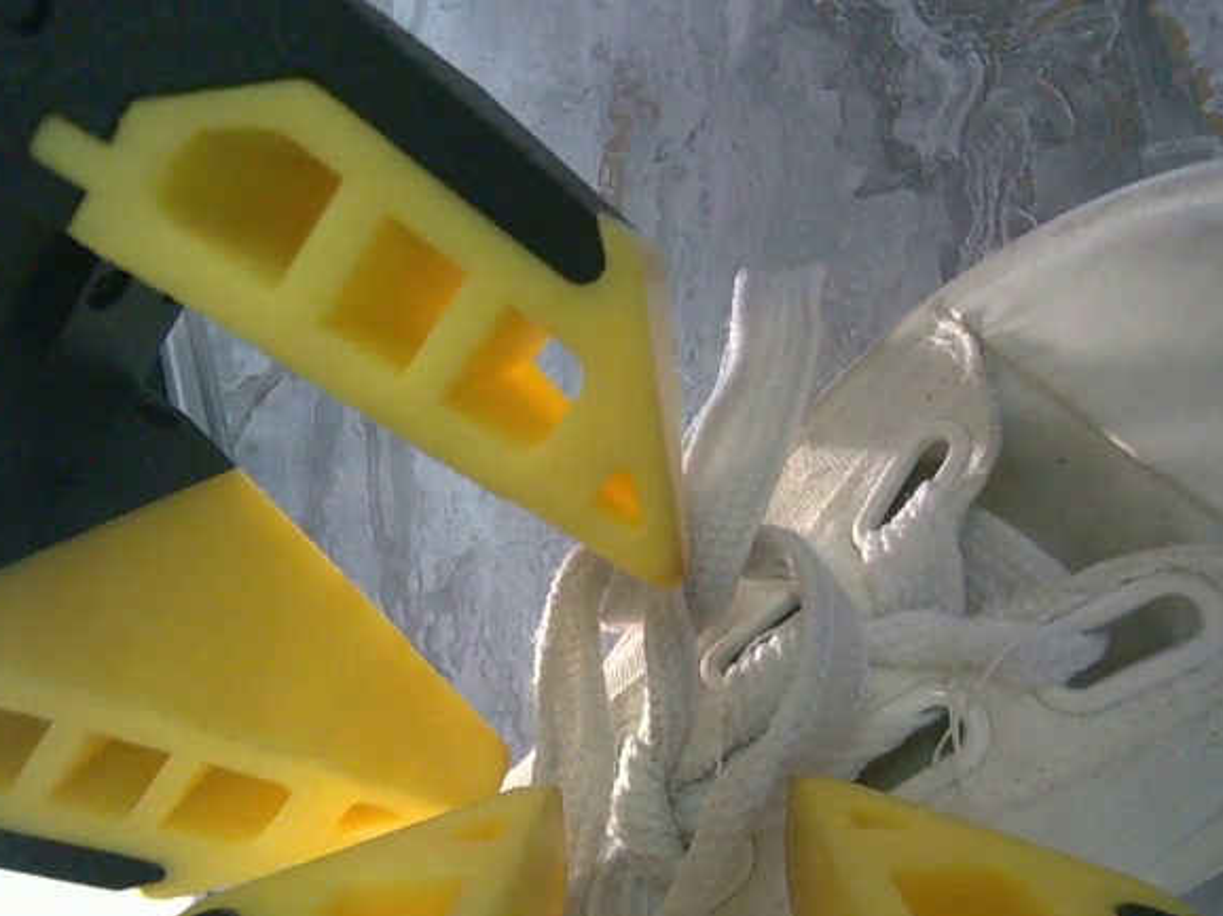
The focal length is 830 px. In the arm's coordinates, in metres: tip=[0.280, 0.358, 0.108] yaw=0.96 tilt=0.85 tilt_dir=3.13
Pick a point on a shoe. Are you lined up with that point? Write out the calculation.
Shoe: pixel (1029, 591)
Spot straight below the gripper: (723, 810)
Offset right in the picture ≈ 0.035 m
Offset up in the picture ≈ 0.027 m
Picture right, in the arm's axes = (cos(yaw), sin(yaw)) = (cos(0.96), sin(0.96)) = (0.574, 0.819)
Picture up, in the arm's axes = (-sin(yaw), cos(yaw)) = (-0.819, 0.574)
Move = offset right * picture right + offset up * picture up = 0.035 * (0.574, 0.819) + 0.027 * (-0.819, 0.574) = (-0.002, 0.044) m
Target = tip + move = (0.280, 0.358) + (-0.002, 0.044) = (0.278, 0.402) m
Distance to move = sqrt((-0.002)^2 + 0.044^2) = 0.044 m
Lined up (within 0.02 m)? 0.044 >= 0.02, so no
